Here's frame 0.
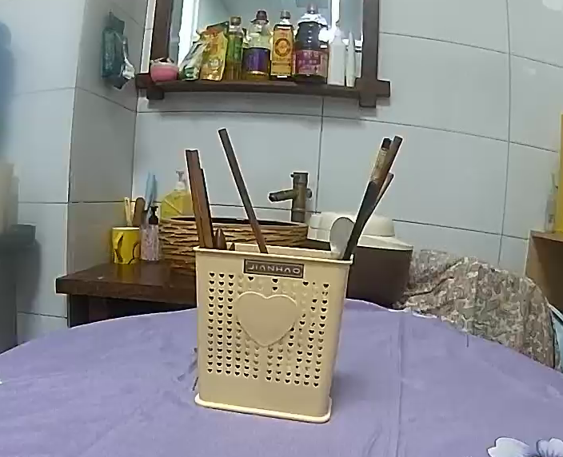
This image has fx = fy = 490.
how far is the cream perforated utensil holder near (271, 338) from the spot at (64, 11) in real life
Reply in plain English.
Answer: Best guess: 1132 millimeters.
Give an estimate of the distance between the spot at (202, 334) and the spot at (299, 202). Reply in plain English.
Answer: They're about 1002 millimeters apart.
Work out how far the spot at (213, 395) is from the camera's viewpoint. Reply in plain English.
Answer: The spot at (213, 395) sits about 451 millimeters away.
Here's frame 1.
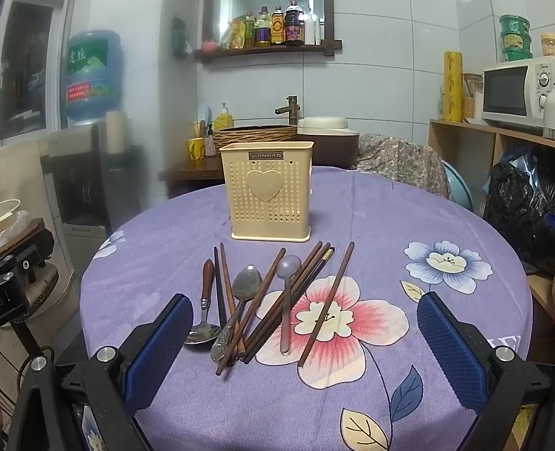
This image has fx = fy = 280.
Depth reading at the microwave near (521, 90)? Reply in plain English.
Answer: Estimated at 589 millimeters.
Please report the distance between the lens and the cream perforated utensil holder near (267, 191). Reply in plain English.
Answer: The depth is 429 millimeters.
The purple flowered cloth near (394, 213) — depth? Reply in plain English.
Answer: Around 539 millimeters.
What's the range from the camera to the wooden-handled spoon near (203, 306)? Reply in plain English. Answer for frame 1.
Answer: 312 millimeters, roughly.
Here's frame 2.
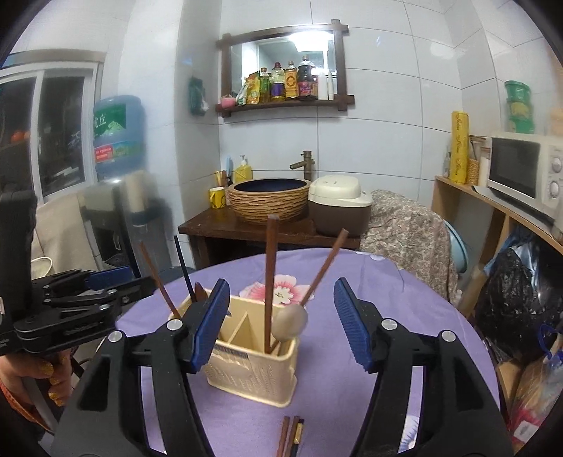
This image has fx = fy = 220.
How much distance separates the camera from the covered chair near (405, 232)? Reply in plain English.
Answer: Estimated at 678 millimeters.
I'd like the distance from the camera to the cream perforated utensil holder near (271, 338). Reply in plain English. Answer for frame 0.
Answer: I'd say 435 millimeters.
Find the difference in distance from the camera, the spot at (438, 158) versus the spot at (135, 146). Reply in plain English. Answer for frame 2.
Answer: My estimate is 146 millimeters.
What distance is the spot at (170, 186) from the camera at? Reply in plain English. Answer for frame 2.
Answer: Maybe 934 millimeters.
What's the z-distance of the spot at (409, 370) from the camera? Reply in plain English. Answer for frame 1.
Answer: Approximately 205 millimeters.
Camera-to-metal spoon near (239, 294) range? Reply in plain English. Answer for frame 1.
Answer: 327 millimeters from the camera.
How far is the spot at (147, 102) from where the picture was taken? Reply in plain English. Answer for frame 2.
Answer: Close to 793 millimeters.
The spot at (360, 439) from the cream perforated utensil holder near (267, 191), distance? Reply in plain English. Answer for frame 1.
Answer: About 355 millimeters, straight-line.
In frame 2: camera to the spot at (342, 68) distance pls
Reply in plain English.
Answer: Somewhere near 881 millimeters.
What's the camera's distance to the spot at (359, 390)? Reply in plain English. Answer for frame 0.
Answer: About 520 millimeters.
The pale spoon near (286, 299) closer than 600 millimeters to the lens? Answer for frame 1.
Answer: Yes.
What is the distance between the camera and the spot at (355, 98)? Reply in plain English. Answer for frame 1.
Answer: Looks like 1303 millimeters.
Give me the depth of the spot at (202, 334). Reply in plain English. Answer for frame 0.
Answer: The camera is 447 millimeters from the spot at (202, 334).
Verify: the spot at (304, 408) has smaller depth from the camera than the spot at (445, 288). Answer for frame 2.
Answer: Yes.
